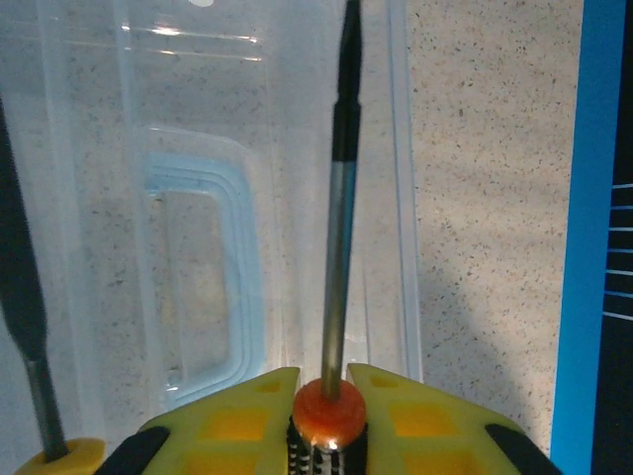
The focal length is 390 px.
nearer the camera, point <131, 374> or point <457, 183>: point <131, 374>
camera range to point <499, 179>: 27.6 cm
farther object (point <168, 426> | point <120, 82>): point <120, 82>
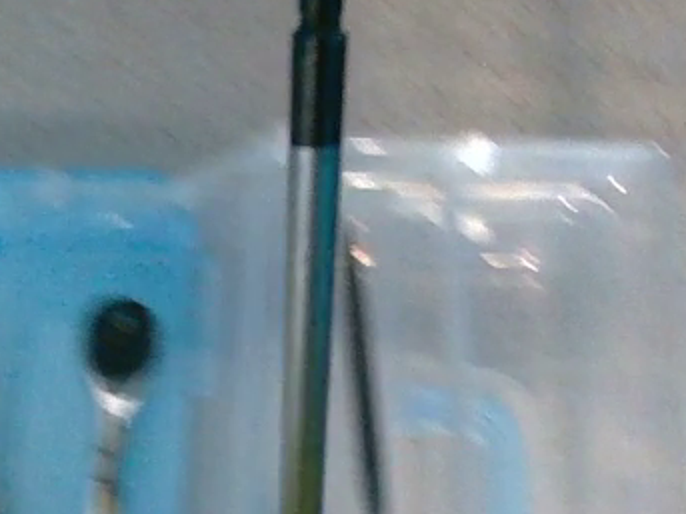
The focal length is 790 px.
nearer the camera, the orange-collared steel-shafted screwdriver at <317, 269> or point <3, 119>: the orange-collared steel-shafted screwdriver at <317, 269>
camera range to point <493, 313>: 35.8 cm
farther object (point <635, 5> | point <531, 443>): point <635, 5>
